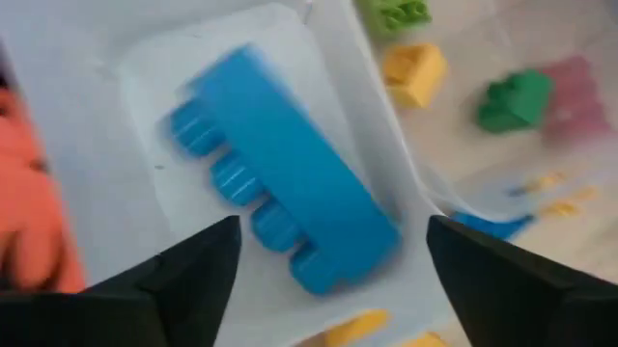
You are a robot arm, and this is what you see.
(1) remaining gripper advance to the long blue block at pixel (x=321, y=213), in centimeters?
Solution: Roughly 4.7cm.
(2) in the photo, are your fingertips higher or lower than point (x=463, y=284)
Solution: In the photo, the fingertips appear higher than point (x=463, y=284).
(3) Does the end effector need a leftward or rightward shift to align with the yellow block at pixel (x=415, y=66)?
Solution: Right, as far as I can tell.
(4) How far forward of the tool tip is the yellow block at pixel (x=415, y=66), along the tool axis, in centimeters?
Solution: About 8.4cm along the axis.
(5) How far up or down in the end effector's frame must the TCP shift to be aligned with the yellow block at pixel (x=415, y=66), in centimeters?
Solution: It's 5.4cm up in the gripper's frame.
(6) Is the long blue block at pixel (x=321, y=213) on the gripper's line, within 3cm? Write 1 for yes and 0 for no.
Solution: 1
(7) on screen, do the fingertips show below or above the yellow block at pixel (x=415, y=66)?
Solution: The fingertips appear below the yellow block at pixel (x=415, y=66) in the photo.
